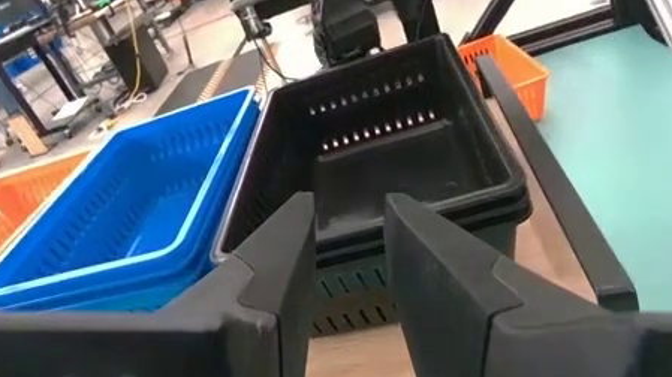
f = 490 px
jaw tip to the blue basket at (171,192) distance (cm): 26.8
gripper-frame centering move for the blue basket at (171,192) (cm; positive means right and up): [-11.0, -10.9]
